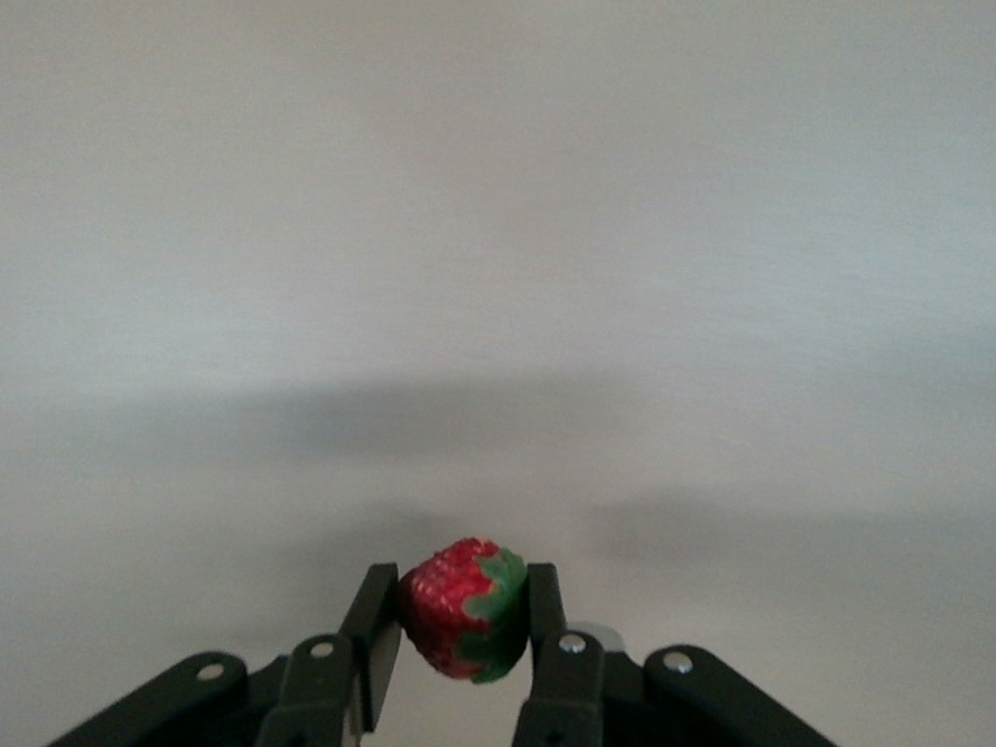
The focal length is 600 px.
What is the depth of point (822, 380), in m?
0.222
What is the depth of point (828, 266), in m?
0.220
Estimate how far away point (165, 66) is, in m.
0.252
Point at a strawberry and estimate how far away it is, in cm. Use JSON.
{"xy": [461, 606], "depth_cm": 13.5}
